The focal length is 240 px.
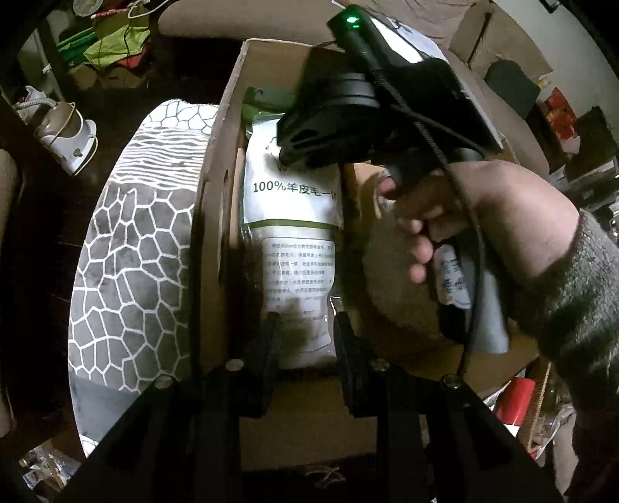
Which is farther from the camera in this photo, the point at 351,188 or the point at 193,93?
the point at 193,93

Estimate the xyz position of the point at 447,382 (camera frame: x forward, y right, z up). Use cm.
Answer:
(6.7, 5.0, -4.4)

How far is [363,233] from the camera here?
261mm

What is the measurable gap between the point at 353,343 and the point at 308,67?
0.705 feet

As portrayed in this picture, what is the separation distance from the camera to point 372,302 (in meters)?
0.246

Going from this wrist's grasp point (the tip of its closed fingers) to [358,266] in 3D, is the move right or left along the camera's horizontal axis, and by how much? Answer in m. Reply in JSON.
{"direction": "right", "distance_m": 0.054}

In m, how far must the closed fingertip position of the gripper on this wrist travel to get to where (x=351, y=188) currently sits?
0.189

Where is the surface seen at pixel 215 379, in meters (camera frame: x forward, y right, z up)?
(0.070, -0.032, -0.041)

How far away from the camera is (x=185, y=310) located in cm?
21.2

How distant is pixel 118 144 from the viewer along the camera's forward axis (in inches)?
22.74

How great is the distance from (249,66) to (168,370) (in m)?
0.291

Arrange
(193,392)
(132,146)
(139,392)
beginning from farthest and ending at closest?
(132,146) > (139,392) > (193,392)

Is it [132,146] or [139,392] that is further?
[132,146]

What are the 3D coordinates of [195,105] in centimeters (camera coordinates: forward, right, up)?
(25.6, -15.6, 21.2)

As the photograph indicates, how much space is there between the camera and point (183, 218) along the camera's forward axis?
9.10 inches

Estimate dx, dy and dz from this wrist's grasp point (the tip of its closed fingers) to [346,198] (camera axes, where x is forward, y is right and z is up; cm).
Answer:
(13.5, 4.4, 10.3)

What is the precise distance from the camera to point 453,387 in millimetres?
64

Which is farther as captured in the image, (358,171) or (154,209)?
(358,171)

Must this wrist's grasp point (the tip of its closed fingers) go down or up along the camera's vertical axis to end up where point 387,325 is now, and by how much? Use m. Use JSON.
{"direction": "down", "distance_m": 0.040}

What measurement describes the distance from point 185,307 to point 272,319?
145 mm

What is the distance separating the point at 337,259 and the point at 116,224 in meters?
0.250

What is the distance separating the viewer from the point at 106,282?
0.630 ft

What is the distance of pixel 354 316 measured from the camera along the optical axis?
24.7 cm

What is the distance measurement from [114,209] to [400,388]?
1.001 feet

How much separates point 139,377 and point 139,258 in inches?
4.99

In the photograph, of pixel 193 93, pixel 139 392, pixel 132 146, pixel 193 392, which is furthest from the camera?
pixel 193 93

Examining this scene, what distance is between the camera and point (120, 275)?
0.199 meters
